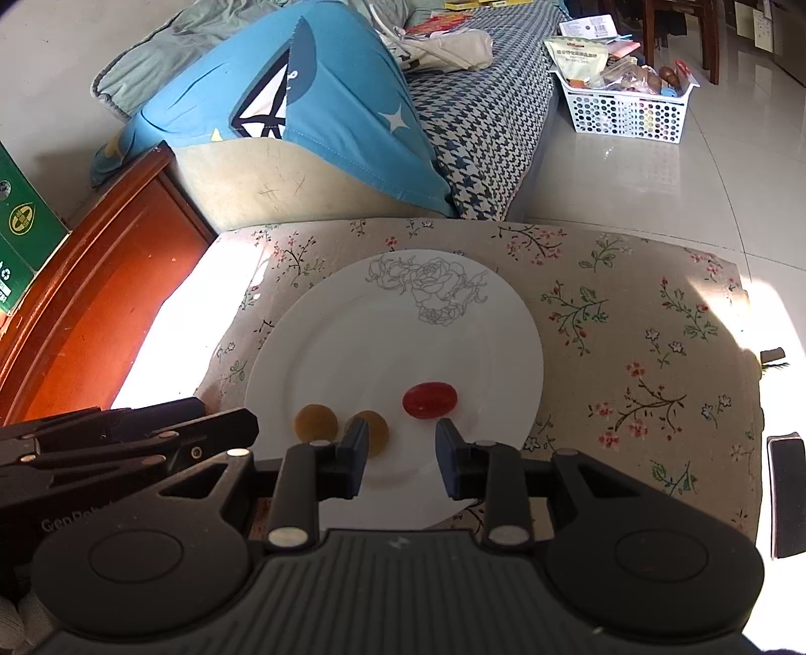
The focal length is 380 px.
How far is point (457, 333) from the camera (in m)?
0.240
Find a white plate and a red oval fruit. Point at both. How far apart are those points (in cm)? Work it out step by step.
White plate: pixel (396, 321), depth ≈ 26.4 cm
Red oval fruit: pixel (429, 399), depth ≈ 20.4 cm
Gap in the image plane ≈ 4.9 cm
Depth gap = 26.4 − 20.4 = 6.0 cm
Total distance = √(gap in the image plane² + depth gap²) = √(4.9² + 6.0²) = 7.7 cm
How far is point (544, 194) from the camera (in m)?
0.834
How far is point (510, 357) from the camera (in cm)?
21.2
